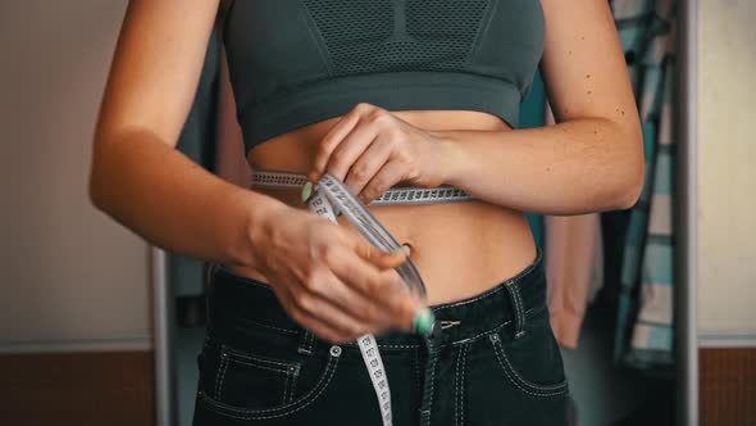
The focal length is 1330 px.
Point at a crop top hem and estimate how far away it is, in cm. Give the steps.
Pixel: (378, 95)
Edge pixels: (240, 113), (517, 87)
Apparent size = sqrt((517 - 240)**2 + (113 - 87)**2) = 278 px
Physical size ~ 26.3 cm
Distance from the camera = focal length * physical size / apparent size = 1330 * 26.3 / 278 = 125.8 cm
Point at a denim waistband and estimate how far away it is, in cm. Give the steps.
Pixel: (449, 316)
Edge pixels: (208, 311), (543, 308)
Apparent size = sqrt((543 - 208)**2 + (311 - 308)**2) = 335 px
Physical size ~ 31.1 cm
Distance from the camera = focal length * physical size / apparent size = 1330 * 31.1 / 335 = 123.5 cm
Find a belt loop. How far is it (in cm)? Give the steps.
Pixel: (517, 308)
Edge pixels: (513, 281), (520, 336)
Apparent size = sqrt((520 - 513)**2 + (336 - 281)**2) = 55 px
Physical size ~ 5.2 cm
Distance from the camera = focal length * physical size / apparent size = 1330 * 5.2 / 55 = 125.7 cm
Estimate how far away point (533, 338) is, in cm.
126.6
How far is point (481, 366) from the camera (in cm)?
121.9
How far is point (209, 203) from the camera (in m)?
1.03
